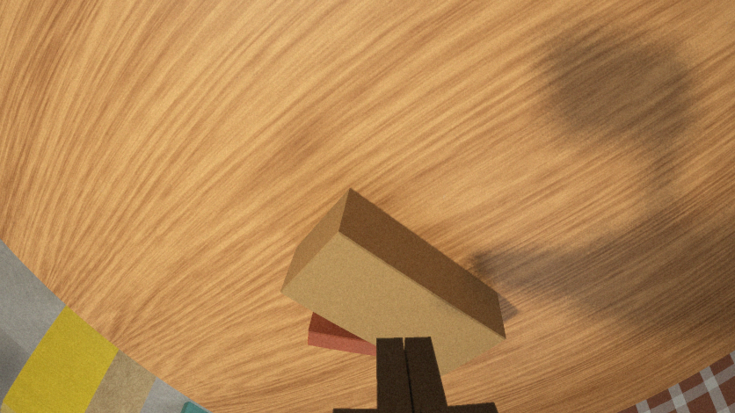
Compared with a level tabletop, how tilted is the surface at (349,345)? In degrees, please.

0°

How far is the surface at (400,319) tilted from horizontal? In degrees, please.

0°

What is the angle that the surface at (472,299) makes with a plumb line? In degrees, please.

0°

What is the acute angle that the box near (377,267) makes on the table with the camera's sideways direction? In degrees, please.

38°

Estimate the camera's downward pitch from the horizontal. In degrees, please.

56°

